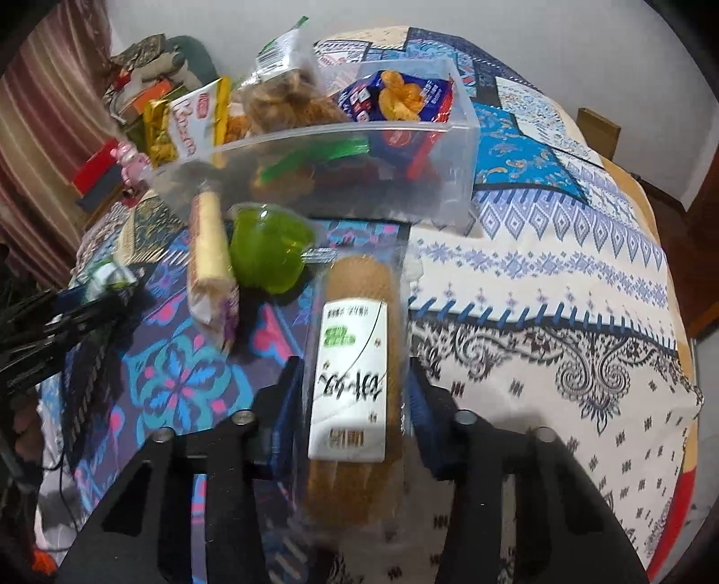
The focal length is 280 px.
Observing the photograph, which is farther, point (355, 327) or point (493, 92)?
point (493, 92)

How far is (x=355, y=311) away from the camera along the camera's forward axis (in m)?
0.100

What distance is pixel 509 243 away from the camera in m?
0.151

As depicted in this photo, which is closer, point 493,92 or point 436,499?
point 436,499

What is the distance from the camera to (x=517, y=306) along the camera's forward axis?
125 millimetres

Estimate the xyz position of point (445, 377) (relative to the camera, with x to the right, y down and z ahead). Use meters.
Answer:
(0.041, 0.034, 0.113)

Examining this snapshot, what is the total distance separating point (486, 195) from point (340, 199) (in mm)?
103

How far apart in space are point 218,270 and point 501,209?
17.7cm

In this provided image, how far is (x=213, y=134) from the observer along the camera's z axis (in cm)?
14.8

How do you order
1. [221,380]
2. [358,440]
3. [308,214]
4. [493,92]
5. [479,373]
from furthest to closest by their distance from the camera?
[493,92], [308,214], [221,380], [479,373], [358,440]

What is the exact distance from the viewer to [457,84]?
12.7cm

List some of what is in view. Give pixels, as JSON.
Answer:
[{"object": "long clear-wrapped brown biscuit pack", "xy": [355, 373]}]

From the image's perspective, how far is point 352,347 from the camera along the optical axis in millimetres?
95

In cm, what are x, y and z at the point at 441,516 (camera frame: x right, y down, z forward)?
(3.6, 8.6, 8.1)

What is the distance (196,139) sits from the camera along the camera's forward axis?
0.148 meters

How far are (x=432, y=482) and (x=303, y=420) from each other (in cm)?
5.8

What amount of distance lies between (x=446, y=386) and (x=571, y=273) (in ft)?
0.342

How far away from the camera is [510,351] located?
0.110 meters
